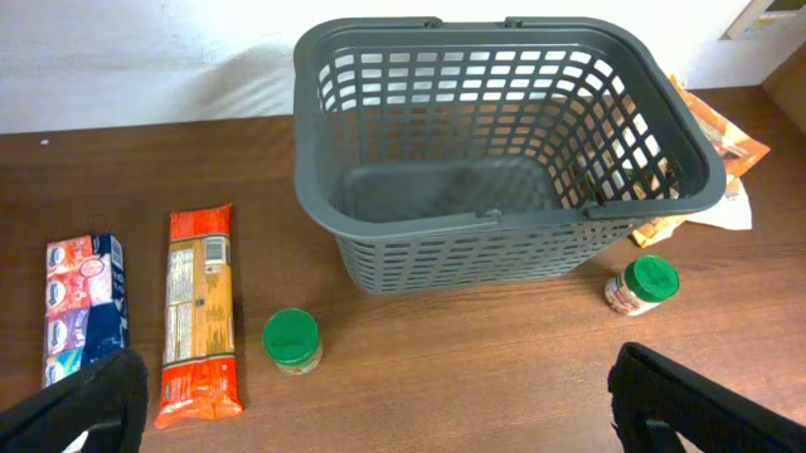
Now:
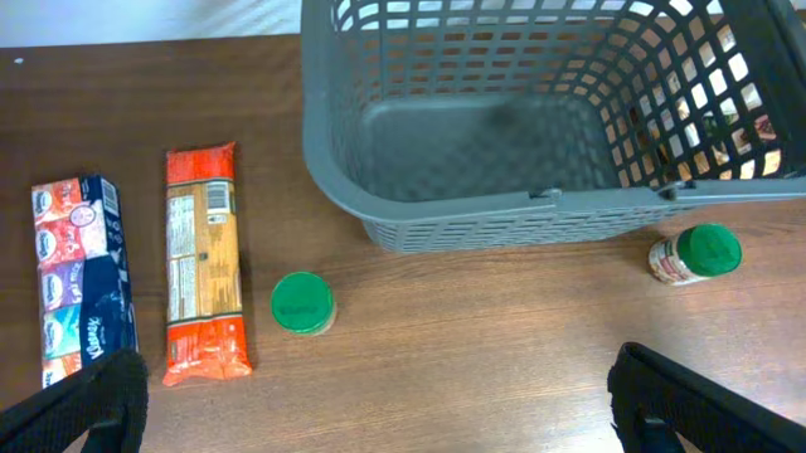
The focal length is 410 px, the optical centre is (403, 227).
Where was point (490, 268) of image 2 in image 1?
[463, 307]
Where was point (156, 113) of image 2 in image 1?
[162, 182]
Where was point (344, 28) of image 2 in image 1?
[328, 104]
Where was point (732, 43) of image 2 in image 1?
[633, 107]
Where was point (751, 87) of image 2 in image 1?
[651, 138]
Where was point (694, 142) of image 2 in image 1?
[620, 185]
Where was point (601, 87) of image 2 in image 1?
[546, 149]
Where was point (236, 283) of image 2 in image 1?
[229, 326]
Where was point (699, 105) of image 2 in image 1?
[619, 155]
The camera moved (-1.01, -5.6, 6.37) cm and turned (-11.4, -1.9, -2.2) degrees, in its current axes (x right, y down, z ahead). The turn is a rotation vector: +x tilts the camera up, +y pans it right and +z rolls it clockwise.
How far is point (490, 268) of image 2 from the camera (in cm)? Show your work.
Match in image 1: (463, 307)
Lens distortion: small
Corrected for the turn = (463, 307) rotated by (11.4, 1.9, 2.2) degrees = (474, 227)
Disparity in y = 227 - 268 = -41 px
Pixels from centre = 227 - 227 = 0 px
Depth = (focal length * move down - pixels from centre * move ahead) / disparity = (410 * (-5.6) - 0 * 6.37) / (-41) = (-2296 - 0) / (-41) = -2296 / (-41) = 56.0 cm
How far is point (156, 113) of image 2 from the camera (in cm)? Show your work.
Match in image 1: (162, 182)
Lens distortion: small
Corrected for the turn = (162, 182) rotated by (11.4, 1.9, 2.2) degrees = (173, 89)
Disparity in y = 89 - 113 = -24 px
Pixels from centre = 89 - 227 = -138 px
Depth = (focal length * move down - pixels from centre * move ahead) / disparity = (410 * (-5.6) - (-138) * 6.37) / (-24) = (-2296 - (-879.06)) / (-24) = -1416.94 / (-24) = 59.0 cm
